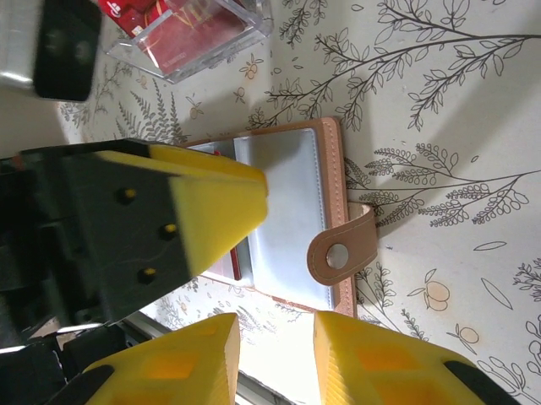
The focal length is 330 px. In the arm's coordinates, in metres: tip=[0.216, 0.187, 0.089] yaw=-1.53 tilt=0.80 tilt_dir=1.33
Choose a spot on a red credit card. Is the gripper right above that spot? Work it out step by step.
Red credit card: pixel (236, 266)
Going straight down, the gripper lands at: (399, 249)
Error right in the image ~ -0.100 m
Error up in the image ~ -0.034 m
Image right, in the arm's axes = (cos(yaw), sin(yaw)) = (cos(-1.53), sin(-1.53)) = (0.041, -0.999)
Image up, in the arm's axes = (-sin(yaw), cos(yaw)) = (0.999, 0.041)
Move = error right * image right + error up * image up = -0.100 * (0.041, -0.999) + (-0.034) * (0.999, 0.041) = (-0.038, 0.099) m
Goal = tip + move = (0.216, 0.187) + (-0.038, 0.099) = (0.178, 0.286) m
Distance to move = sqrt((-0.038)**2 + 0.099**2) = 0.106 m
Lined up (within 0.02 m)? 0.106 >= 0.02, so no
